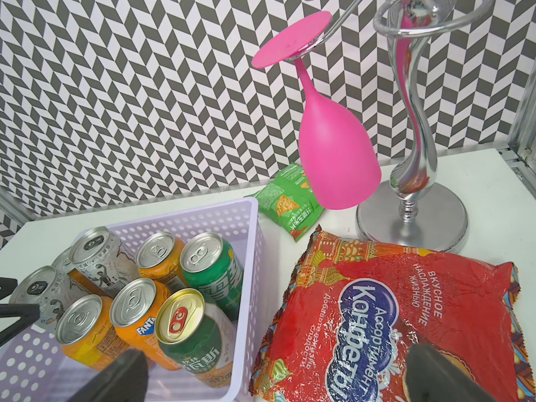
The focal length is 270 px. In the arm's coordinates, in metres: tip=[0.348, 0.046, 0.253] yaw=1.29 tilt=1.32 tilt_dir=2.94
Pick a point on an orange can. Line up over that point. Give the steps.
Orange can: pixel (141, 320)
Spot straight below the gripper: below the image
Error right in the image ≈ -0.169 m
Error up in the image ≈ 0.095 m
Image right, in the arm's axes = (cos(yaw), sin(yaw)) = (cos(1.29), sin(1.29)) = (0.277, 0.961)
Image up, in the arm's axes = (-sin(yaw), cos(yaw)) = (-0.961, 0.277)
Move = error right × image right + error up × image up = -0.169 × (0.277, 0.961) + 0.095 × (-0.961, 0.277) = (-0.138, -0.136) m
Goal = tip + move = (0.348, 0.046) + (-0.138, -0.136) = (0.210, -0.090) m
Distance to move = √((-0.138)² + (-0.136)²) = 0.194 m
Lined up already (within 0.02 m)? 0.194 ≥ 0.02, so no
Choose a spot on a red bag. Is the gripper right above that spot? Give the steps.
Red bag: pixel (397, 305)
Spot straight below the gripper: below the image
Error right in the image ≈ 0.092 m
Error up in the image ≈ 0.110 m
Image right, in the arm's axes = (cos(yaw), sin(yaw)) = (cos(1.29), sin(1.29)) = (0.277, 0.961)
Image up, in the arm's axes = (-sin(yaw), cos(yaw)) = (-0.961, 0.277)
Move = error right × image right + error up × image up = 0.092 × (0.277, 0.961) + 0.110 × (-0.961, 0.277) = (-0.080, 0.119) m
Goal = tip + move = (0.348, 0.046) + (-0.080, 0.119) = (0.268, 0.165) m
Distance to move = √((-0.080)² + 0.119²) = 0.143 m
Lined up (within 0.02 m)? 0.143 ≥ 0.02, so no
